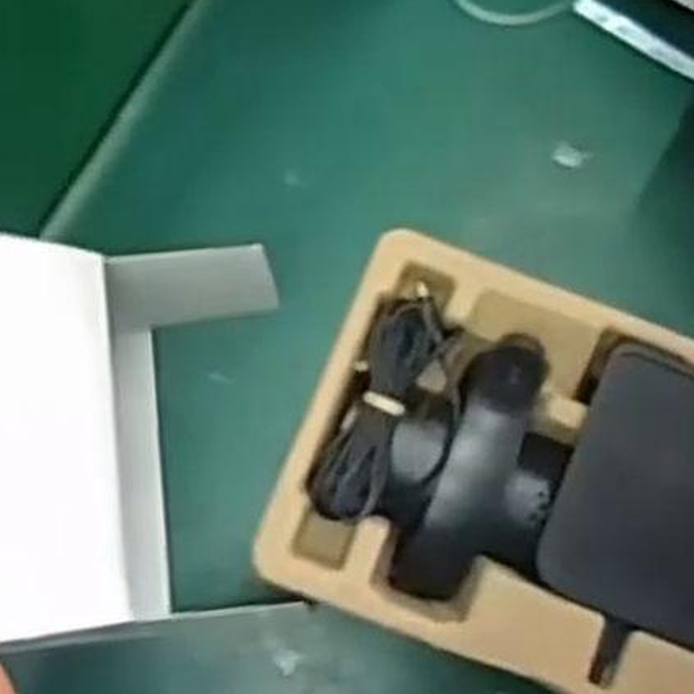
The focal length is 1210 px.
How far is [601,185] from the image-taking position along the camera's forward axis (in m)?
0.65

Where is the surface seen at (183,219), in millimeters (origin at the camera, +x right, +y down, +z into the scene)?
(-84, -66, 627)

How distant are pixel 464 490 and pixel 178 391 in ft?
0.59

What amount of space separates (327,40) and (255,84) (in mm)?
47

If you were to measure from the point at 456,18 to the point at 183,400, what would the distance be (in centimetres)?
25.6

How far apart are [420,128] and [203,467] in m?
0.21

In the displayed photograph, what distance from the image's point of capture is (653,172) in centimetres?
64.6

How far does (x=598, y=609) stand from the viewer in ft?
1.57

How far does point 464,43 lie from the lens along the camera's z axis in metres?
0.66

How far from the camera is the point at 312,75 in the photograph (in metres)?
0.65

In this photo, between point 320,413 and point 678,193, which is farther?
point 678,193

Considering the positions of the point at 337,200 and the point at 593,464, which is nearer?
the point at 593,464

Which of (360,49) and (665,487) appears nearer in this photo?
(665,487)

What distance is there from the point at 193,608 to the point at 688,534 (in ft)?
0.81

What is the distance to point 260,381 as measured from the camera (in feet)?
2.04

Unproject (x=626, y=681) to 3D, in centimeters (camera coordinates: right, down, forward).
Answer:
(10.6, 12.6, 47.2)

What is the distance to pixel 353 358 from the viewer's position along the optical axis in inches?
19.04

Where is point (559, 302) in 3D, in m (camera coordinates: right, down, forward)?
(0.085, -0.018, 0.485)

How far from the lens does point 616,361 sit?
0.48 metres

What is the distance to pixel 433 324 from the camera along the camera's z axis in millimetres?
490

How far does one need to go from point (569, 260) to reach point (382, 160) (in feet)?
0.37
